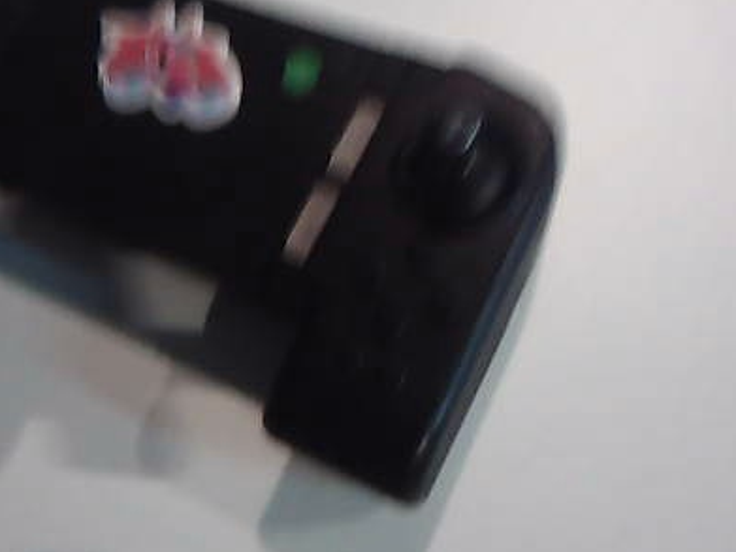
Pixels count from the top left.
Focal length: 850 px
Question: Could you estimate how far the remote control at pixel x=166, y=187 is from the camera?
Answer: Around 21.8 centimetres

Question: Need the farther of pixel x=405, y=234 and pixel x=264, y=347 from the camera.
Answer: Pixel x=264, y=347

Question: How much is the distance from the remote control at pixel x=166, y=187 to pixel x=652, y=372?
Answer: Around 13.0 centimetres

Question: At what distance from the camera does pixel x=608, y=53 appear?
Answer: Around 24.7 centimetres

